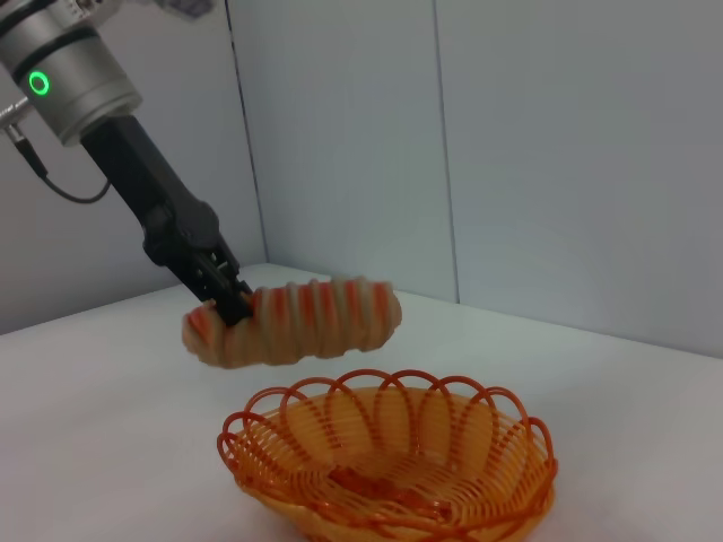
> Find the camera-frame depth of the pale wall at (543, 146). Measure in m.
That's 0.570m.
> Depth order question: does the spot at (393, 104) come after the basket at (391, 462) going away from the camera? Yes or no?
yes
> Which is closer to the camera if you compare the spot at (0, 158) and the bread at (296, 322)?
The bread at (296, 322), it seems.
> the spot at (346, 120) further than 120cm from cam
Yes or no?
no
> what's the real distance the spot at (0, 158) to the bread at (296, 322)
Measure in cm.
approx 56.7cm
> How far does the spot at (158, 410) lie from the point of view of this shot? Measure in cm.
It's 55.0cm away.
